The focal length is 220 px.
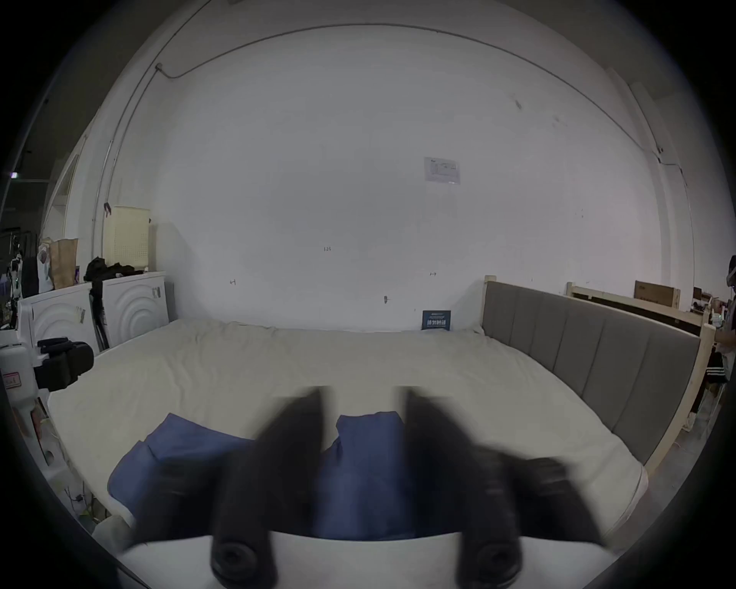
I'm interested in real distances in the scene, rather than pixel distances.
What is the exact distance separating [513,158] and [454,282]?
0.997 metres

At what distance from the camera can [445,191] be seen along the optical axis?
1141mm

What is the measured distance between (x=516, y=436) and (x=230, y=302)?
5.129ft

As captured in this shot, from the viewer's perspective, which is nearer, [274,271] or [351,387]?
[351,387]

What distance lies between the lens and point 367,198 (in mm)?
1154

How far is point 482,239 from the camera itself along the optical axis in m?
1.183

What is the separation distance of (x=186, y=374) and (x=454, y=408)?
2.842 ft

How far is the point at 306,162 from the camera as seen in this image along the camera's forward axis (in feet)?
3.663

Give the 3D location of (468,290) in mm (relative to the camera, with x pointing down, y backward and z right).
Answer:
(-31, -1229, 607)

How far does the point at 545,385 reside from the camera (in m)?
0.495

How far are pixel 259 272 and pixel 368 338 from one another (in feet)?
2.511

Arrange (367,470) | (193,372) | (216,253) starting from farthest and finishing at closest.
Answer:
1. (216,253)
2. (193,372)
3. (367,470)

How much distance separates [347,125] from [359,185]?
1.403ft

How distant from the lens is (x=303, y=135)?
108.2cm

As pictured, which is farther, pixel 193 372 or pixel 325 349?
pixel 325 349

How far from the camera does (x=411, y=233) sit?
1.184 m

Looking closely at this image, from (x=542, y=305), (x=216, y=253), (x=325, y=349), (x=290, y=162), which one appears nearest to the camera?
(x=542, y=305)

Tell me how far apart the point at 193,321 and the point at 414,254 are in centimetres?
144.9

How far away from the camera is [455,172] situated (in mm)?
1120

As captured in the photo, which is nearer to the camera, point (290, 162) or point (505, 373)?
point (505, 373)

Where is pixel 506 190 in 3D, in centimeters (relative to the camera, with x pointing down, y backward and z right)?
(-68.5, -112.7, 89.8)

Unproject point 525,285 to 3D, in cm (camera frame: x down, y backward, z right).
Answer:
(-6.2, -121.9, 105.7)

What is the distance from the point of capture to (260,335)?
3.365 ft
